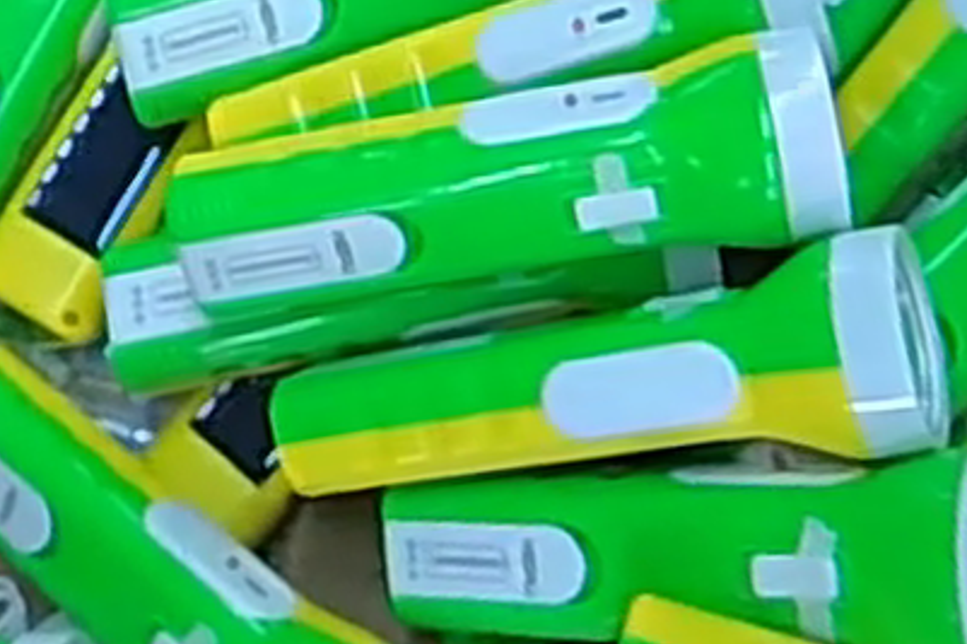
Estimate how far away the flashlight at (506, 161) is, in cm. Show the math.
Edge pixels: (180, 266), (837, 128)
True size ≈ 17.3 cm
Apparent size = √((837 − 180)² + (266 − 128)²) = 671 px
Focal length ≈ 1770 px
Depth = focal length × true size / apparent size = 1770 × 17.3 / 671 = 45.6 cm
